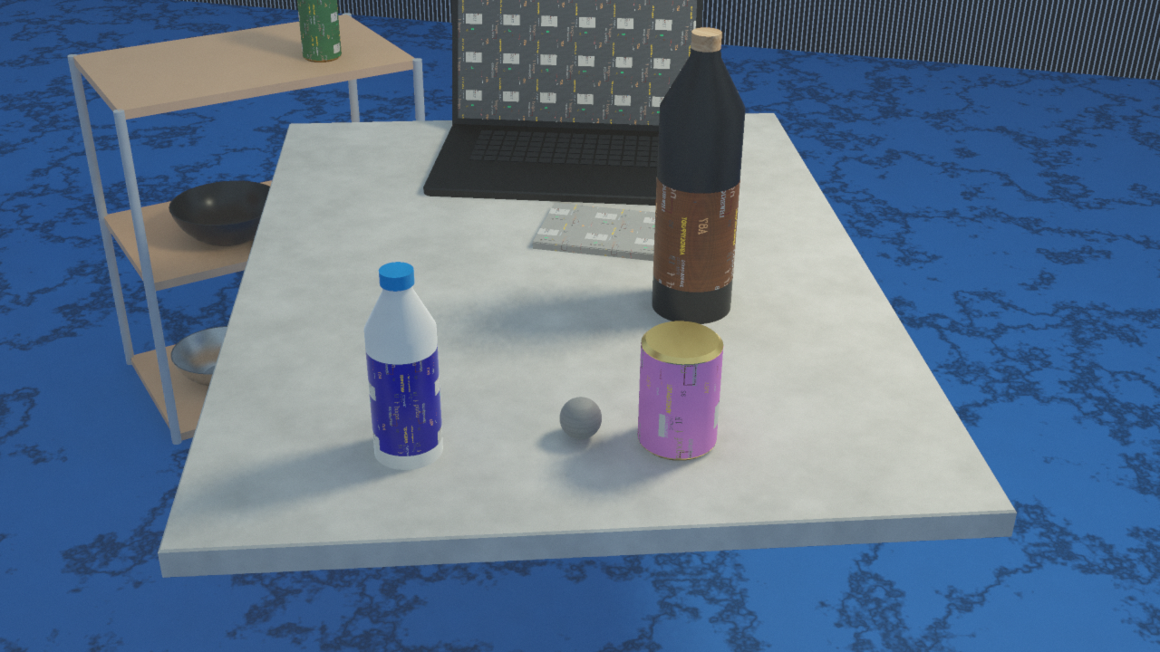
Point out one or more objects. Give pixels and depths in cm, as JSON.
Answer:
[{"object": "can", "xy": [680, 389], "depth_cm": 114.7}, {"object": "bottle", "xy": [698, 187], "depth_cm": 133.0}]

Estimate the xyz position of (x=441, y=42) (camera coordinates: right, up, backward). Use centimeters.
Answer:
(-46.4, 95.3, -435.0)

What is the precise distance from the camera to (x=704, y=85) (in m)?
1.294

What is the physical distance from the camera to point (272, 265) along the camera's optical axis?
152.4 cm

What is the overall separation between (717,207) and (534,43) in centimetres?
61.9

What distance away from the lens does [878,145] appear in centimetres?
357.2

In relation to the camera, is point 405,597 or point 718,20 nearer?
point 405,597

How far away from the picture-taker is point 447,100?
385.9 cm

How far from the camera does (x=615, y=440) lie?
3.992 ft

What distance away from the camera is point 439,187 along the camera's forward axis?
5.562 ft

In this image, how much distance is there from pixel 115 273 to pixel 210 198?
0.838 feet

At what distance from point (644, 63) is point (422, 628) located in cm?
88.1

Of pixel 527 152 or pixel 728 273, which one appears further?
pixel 527 152

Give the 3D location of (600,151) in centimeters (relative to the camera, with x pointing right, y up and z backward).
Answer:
(2.8, 24.3, -180.6)

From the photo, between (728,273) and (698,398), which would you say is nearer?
(698,398)

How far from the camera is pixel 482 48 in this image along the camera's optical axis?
1863 mm

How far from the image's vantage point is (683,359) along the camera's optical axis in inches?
44.68

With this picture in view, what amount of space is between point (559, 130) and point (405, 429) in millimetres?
826
